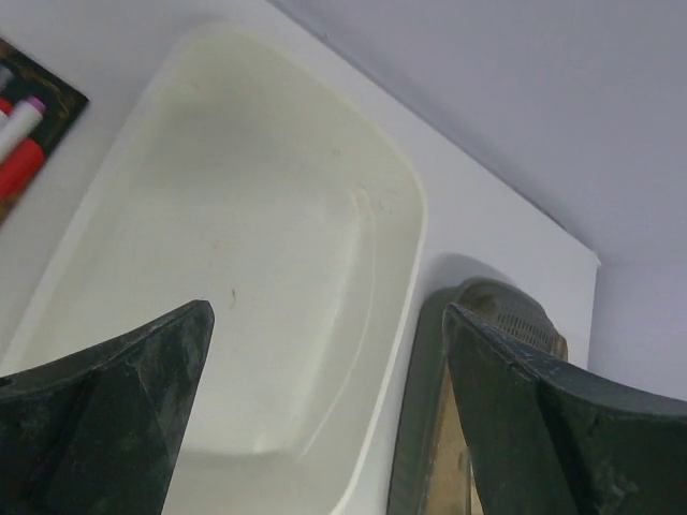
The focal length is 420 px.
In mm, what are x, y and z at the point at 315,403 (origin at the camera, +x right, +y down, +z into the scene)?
(-27, 144, 421)

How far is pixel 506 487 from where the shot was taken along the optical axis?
9.3cm

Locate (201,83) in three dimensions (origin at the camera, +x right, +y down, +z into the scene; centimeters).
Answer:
(-11.2, -14.1, 33.2)

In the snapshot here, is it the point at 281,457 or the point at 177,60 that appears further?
the point at 281,457

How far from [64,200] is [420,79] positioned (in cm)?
38.7

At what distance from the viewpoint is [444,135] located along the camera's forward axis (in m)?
0.592

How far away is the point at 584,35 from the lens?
37.8cm

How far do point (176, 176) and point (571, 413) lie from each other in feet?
1.121

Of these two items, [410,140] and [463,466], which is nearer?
[463,466]

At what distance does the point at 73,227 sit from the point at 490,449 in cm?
31.0

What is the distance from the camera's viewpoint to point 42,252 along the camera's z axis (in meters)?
0.288

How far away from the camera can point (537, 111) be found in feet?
1.619

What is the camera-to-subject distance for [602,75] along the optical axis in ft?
1.370

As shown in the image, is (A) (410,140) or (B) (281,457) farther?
(A) (410,140)

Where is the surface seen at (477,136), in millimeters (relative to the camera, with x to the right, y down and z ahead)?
(186, -171, 577)

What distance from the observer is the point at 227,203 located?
1.226 ft

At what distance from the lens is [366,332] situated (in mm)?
436

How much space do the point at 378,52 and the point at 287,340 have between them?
325 millimetres

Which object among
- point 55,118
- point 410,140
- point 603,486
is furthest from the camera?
point 410,140

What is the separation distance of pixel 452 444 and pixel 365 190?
11.27 inches

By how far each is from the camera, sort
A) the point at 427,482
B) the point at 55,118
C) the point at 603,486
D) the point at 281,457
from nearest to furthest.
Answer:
the point at 603,486
the point at 55,118
the point at 281,457
the point at 427,482

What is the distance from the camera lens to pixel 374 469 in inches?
18.76

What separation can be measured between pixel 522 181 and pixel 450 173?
0.168 metres
